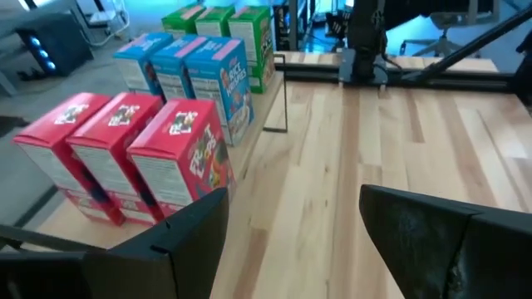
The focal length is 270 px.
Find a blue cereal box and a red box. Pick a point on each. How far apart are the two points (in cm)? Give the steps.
Blue cereal box: at (217, 63), depth ≈ 28.9 cm
Red box: at (102, 138), depth ≈ 20.4 cm
Difference across the image ≈ 11.1 cm
Depth difference = 28.9 − 20.4 = 8.5 cm
Distance = √(difference across the image² + depth difference²) = √(11.1² + 8.5²) = 14.0 cm
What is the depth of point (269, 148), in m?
0.580
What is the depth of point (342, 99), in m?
0.692
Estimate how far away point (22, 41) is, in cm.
268.8
